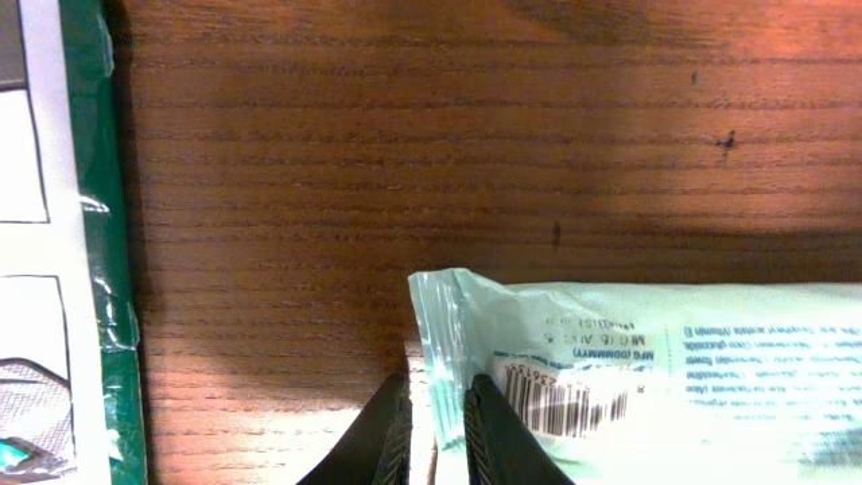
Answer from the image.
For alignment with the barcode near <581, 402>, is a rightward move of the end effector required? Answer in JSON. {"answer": true}
